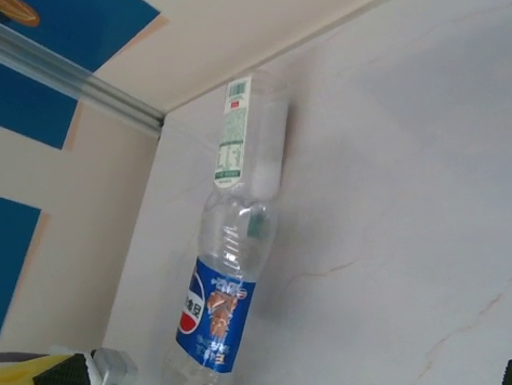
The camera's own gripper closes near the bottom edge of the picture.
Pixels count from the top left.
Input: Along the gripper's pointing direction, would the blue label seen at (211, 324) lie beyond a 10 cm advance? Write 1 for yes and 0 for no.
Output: 1
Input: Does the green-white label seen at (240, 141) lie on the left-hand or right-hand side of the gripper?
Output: Confirmed: left.
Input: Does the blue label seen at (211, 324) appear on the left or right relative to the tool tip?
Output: It's left for the blue label seen at (211, 324).
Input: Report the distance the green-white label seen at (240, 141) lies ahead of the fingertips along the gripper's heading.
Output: 0.352 m.
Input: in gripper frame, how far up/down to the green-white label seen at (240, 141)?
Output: Go 0.044 m down.
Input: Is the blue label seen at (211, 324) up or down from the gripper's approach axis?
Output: Move down.
